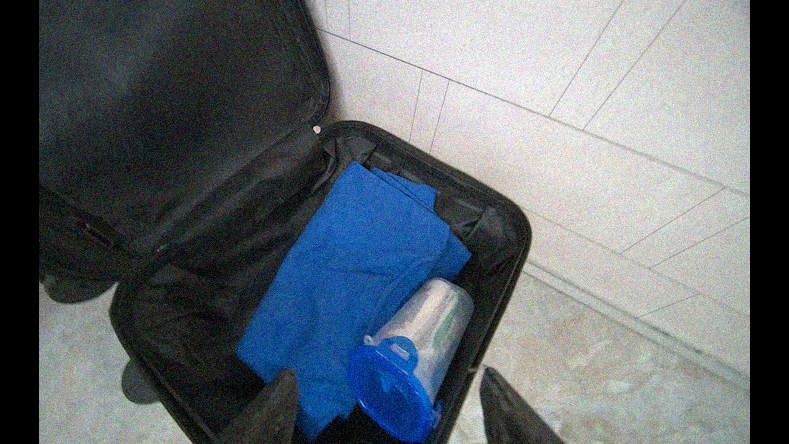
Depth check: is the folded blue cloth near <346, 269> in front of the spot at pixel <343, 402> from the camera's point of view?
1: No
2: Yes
1
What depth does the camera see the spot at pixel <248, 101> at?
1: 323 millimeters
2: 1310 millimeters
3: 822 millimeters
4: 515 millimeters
1
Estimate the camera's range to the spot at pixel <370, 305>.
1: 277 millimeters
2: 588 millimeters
1
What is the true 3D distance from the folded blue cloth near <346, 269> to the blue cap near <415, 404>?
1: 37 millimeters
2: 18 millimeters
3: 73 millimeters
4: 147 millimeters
4
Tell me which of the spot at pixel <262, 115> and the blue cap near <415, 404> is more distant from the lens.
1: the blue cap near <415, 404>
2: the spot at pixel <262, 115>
2
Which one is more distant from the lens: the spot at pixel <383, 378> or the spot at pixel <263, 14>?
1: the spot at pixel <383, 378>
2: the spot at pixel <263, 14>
2
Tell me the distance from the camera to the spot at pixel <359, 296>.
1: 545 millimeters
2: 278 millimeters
2
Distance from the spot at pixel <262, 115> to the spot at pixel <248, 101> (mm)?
20 millimeters
